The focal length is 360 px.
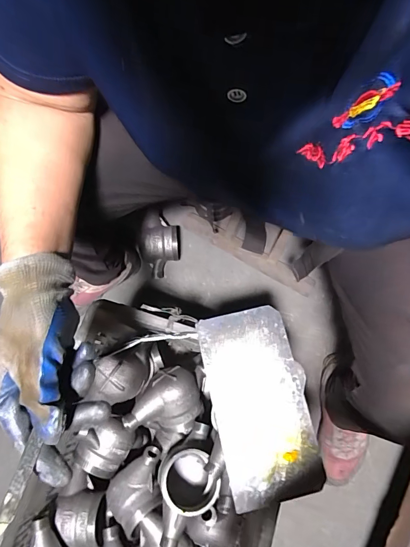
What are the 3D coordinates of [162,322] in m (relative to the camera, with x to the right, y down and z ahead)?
(-0.060, 0.069, 0.502)

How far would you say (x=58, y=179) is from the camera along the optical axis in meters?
0.320

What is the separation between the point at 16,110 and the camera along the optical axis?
311mm

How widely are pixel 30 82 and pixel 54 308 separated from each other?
195 millimetres

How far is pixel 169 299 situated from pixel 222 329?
1.028ft

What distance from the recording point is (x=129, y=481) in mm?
535

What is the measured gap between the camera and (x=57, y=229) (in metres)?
0.313

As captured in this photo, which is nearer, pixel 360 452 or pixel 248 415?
pixel 248 415

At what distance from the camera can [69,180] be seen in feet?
1.075

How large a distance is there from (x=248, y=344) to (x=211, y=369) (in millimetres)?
60

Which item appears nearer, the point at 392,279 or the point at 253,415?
the point at 392,279

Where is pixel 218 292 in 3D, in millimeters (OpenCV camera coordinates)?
(30, 43, 789)

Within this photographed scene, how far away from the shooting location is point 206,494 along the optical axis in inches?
19.80

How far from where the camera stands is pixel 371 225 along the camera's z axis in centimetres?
25.6

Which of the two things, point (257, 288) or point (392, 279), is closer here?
point (392, 279)

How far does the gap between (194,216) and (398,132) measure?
2.038 ft

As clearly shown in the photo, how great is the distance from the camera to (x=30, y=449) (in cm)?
26.6

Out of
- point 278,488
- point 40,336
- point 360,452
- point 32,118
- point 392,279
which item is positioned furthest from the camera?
point 360,452

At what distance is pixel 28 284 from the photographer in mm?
277

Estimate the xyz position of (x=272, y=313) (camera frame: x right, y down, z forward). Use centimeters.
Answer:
(9.4, 5.7, 49.9)

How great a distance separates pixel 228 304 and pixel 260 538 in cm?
43.3

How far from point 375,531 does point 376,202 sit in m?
0.686

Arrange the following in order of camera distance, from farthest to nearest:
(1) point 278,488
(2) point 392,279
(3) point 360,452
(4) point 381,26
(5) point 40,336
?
(3) point 360,452 → (1) point 278,488 → (2) point 392,279 → (5) point 40,336 → (4) point 381,26
